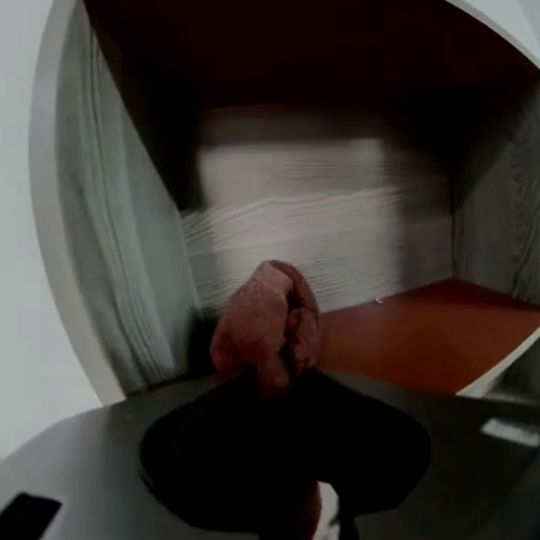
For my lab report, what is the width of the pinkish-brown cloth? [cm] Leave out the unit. 4.8
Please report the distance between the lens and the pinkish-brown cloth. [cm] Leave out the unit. 9.5
